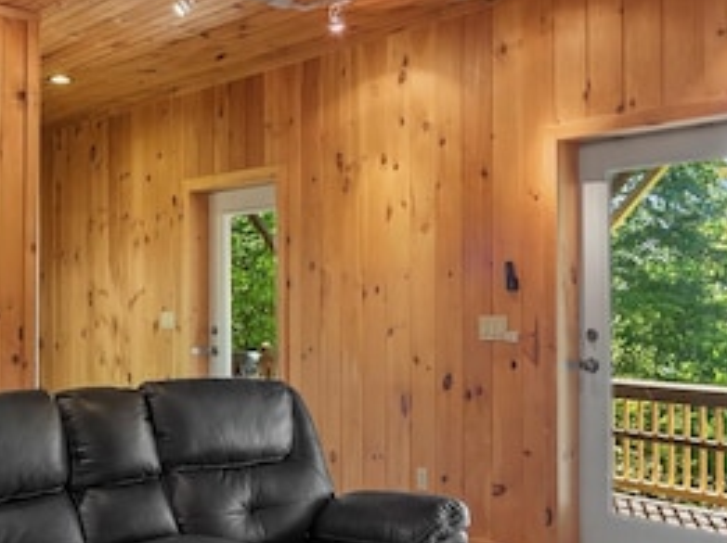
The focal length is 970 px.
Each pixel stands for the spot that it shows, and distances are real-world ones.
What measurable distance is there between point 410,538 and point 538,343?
1816 mm

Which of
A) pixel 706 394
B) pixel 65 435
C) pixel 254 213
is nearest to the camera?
pixel 65 435

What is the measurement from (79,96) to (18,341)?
104 inches

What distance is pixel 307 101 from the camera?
579 cm

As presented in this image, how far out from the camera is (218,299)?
22.0 ft

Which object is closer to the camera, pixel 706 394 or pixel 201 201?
pixel 706 394

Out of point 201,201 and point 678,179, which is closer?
point 678,179

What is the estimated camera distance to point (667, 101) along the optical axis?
4.17 metres

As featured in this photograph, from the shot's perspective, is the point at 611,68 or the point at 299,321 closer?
the point at 611,68

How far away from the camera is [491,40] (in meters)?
4.83

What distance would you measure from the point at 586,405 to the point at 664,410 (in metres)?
0.37

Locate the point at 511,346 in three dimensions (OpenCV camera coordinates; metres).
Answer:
(0.71, 0.36, 4.76)

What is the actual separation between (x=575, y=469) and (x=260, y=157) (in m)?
2.78

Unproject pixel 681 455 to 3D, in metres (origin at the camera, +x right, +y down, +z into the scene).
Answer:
(1.37, 0.80, 4.33)

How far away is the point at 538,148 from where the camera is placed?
4629 millimetres

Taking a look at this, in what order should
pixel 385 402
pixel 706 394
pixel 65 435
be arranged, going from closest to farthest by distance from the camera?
pixel 65 435 < pixel 706 394 < pixel 385 402

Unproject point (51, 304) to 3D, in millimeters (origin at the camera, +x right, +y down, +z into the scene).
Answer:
(-2632, 278, 8023)

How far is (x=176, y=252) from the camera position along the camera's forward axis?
6.76 m

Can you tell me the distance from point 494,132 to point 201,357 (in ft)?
9.43

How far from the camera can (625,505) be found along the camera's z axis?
4516mm

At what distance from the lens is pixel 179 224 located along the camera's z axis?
265 inches

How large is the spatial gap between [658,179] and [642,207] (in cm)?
15

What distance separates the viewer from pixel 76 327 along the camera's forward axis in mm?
7743
